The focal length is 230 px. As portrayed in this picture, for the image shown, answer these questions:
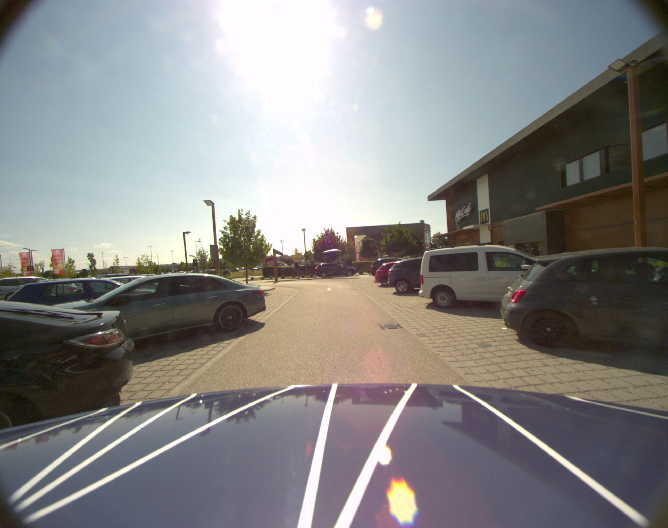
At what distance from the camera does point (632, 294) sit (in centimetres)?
341

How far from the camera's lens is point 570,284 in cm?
392

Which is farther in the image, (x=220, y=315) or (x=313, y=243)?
(x=313, y=243)

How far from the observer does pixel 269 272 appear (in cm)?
3337

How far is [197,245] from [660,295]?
39690 mm

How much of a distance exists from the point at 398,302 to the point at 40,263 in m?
56.6

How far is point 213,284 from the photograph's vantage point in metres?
5.74

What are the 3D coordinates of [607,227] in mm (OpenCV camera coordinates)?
(14357, -2066, 12387)

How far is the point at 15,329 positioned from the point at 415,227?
246 feet

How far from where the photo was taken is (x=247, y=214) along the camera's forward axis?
48.8 feet

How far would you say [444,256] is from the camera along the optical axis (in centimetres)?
711

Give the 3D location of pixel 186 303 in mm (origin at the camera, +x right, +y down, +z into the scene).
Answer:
(-3252, 808, 5116)

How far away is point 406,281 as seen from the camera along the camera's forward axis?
1040 cm

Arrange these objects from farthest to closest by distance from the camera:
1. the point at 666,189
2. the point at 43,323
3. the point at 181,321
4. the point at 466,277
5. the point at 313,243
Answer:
1. the point at 313,243
2. the point at 666,189
3. the point at 466,277
4. the point at 181,321
5. the point at 43,323

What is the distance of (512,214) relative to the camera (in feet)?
61.9

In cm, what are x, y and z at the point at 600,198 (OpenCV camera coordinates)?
(1359, -349, 1202)

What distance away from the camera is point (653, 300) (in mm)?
3037

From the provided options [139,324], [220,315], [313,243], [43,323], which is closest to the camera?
[43,323]

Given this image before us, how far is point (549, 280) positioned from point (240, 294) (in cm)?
629

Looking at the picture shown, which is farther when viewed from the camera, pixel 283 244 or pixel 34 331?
pixel 283 244

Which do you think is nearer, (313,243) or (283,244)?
(313,243)

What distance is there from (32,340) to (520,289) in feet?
21.7

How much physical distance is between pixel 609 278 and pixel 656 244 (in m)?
13.1
